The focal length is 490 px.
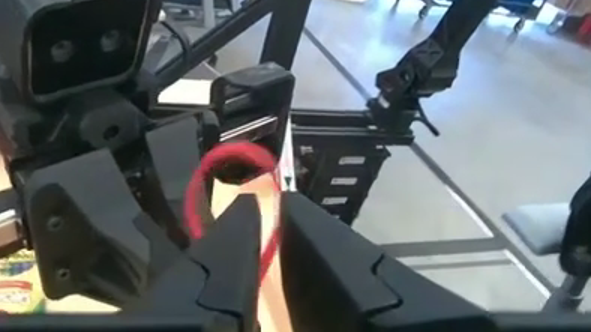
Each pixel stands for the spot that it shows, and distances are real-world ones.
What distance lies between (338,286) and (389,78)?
0.739 m

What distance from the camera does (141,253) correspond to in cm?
14.9

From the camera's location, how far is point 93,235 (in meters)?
0.153

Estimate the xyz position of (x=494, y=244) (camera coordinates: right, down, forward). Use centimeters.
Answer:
(82.2, 32.2, 219.9)

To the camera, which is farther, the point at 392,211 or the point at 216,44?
the point at 392,211

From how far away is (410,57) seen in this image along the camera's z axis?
74.5 centimetres

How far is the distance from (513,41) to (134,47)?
222.24 inches

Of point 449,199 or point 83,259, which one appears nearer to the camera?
point 83,259

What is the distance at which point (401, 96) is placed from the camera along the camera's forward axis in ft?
2.545

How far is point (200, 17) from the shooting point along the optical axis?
2.297 meters

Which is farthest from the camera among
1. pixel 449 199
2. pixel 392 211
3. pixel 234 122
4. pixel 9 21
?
pixel 449 199

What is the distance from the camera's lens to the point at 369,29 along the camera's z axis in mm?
3962

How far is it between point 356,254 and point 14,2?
0.429 ft

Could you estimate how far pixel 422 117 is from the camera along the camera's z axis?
0.821 m

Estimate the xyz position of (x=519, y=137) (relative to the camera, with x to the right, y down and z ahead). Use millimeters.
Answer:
(1375, -186, 3218)

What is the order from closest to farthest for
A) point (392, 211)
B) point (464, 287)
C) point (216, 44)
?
point (216, 44)
point (464, 287)
point (392, 211)

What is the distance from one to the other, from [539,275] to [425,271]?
52.3 centimetres

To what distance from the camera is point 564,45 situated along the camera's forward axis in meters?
5.622

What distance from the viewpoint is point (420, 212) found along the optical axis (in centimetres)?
224.0

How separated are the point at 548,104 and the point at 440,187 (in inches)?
76.18

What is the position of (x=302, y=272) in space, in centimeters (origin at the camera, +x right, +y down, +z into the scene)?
(0.1, 1.8, 8.5)

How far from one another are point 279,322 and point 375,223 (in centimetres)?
164.5

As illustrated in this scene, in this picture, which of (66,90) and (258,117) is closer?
(66,90)
